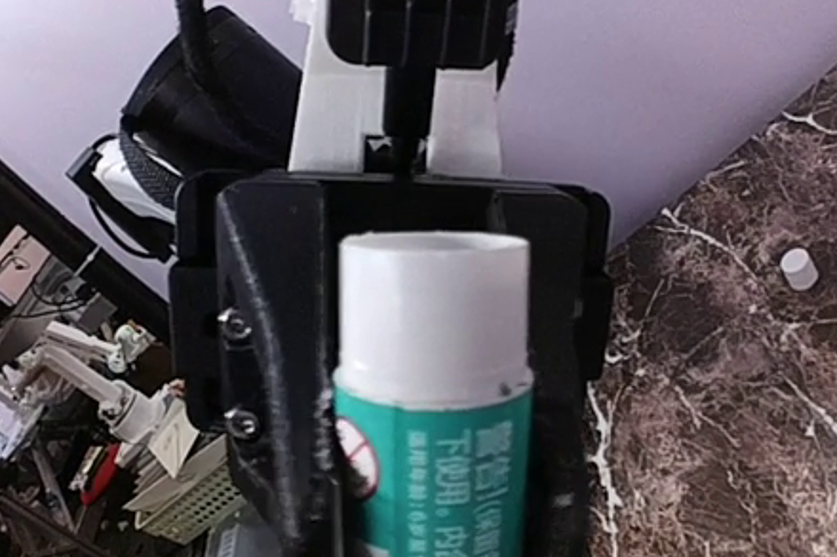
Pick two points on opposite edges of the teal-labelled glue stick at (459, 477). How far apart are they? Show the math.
Actual size ≈ 2.0 cm
Opposite edges: (350, 477), (525, 477)
Size in pixels = 525 − 350 = 175 px
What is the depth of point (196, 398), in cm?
14.7
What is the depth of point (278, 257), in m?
0.106
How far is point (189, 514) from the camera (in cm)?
80.5
